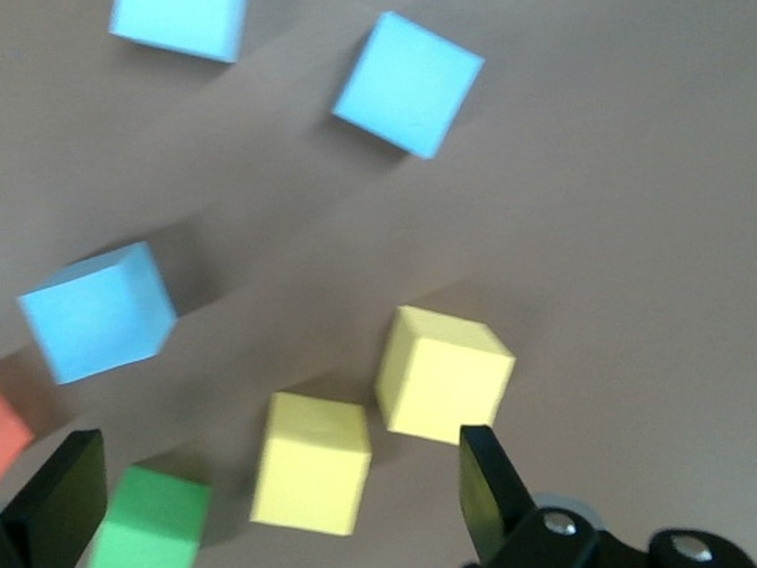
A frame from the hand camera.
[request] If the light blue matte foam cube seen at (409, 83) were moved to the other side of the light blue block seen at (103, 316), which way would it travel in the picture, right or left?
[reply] Left.
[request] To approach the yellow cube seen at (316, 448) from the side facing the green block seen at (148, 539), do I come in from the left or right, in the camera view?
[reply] Left.
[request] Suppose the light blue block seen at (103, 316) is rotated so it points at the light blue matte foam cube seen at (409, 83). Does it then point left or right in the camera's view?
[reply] Right.
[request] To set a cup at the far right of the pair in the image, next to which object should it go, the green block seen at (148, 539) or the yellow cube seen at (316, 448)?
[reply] The yellow cube.
